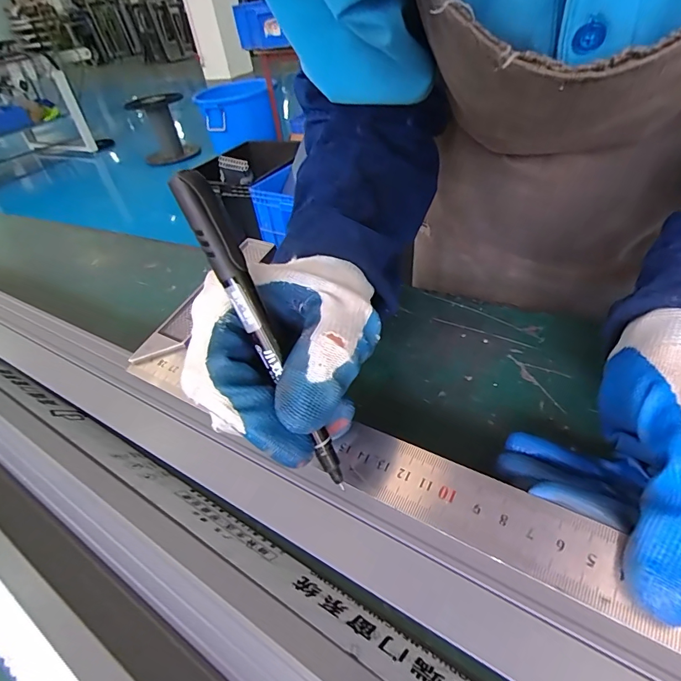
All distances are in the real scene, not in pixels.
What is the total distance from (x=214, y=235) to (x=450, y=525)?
0.464ft

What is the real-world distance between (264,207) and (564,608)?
5.880 ft

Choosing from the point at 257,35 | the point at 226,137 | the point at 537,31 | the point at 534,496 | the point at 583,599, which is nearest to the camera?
the point at 583,599

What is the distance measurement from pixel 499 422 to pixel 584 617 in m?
0.11

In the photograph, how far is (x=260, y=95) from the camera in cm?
236.8

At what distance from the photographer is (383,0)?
0.736 ft

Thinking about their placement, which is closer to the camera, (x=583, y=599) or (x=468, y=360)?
(x=583, y=599)

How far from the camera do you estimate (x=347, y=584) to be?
185 mm

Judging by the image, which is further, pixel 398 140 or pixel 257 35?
pixel 257 35

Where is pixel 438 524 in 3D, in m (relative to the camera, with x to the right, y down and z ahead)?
(0.039, 0.073, 0.164)

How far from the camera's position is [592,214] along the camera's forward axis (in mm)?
358

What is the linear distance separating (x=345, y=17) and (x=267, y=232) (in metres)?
1.66

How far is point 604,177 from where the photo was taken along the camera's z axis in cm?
32.9

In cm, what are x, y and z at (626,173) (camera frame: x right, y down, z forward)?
(22.1, -12.9, 32.0)

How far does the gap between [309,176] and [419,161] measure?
10.1cm

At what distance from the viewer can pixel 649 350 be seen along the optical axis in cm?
16.3

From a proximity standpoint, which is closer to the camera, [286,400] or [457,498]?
[286,400]

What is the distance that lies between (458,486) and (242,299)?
11.5 centimetres

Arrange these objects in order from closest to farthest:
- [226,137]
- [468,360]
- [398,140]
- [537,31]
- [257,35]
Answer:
[537,31] → [468,360] → [398,140] → [257,35] → [226,137]

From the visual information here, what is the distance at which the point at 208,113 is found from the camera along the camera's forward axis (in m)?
2.34

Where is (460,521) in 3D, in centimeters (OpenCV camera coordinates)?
(4.7, 7.1, 16.3)

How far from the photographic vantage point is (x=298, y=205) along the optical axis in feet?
0.95

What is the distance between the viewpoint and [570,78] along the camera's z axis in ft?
0.58
